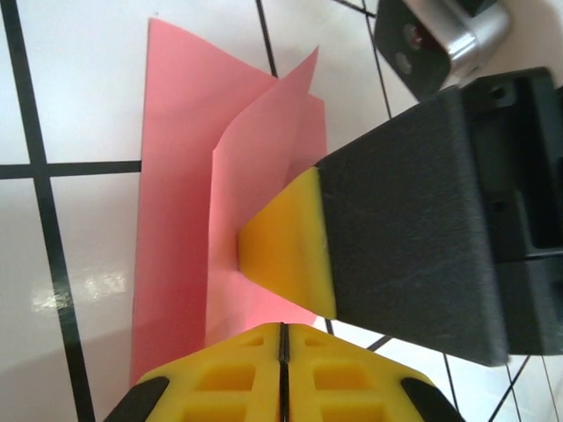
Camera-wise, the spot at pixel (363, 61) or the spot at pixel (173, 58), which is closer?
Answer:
the spot at pixel (173, 58)
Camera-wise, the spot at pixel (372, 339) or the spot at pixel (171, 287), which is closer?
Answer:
the spot at pixel (171, 287)
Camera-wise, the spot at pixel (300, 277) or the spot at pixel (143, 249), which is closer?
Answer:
the spot at pixel (300, 277)
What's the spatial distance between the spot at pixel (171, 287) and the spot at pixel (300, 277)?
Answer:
~50mm
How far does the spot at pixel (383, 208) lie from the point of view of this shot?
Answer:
~74mm
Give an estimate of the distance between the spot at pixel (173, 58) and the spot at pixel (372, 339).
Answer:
~159mm
